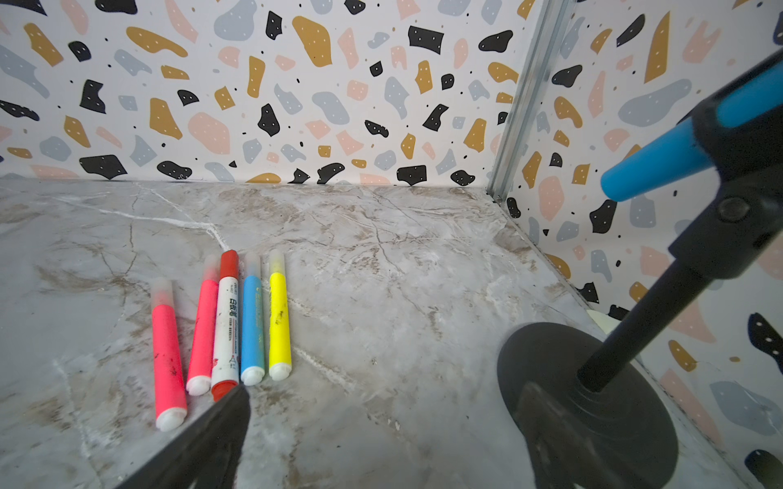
Prompt: Exercise: find the lateral displacement from the fingertips to the blue pen at 251,357.
a: left by 9.9 cm
b: right by 9.9 cm
Response: a

Prompt: Relative to my gripper, is the yellow pen at 278,294 on the left or the right?
a: left
b: right
Response: a

Prompt: Suppose you drive the end effector forward by 20 cm. Would you still come up short of the yellow pen at 278,294?
a: Yes
b: No
Response: b

Prompt: Fingertips to the black round stand at 624,416: how far?
a: 10.5 cm
b: 5.7 cm
c: 19.4 cm
Response: c

Prompt: How much farther forward along the gripper's pointing direction is the blue pen at 251,357 than the fingertips?
a: 8.0 cm
b: 15.1 cm
Response: a

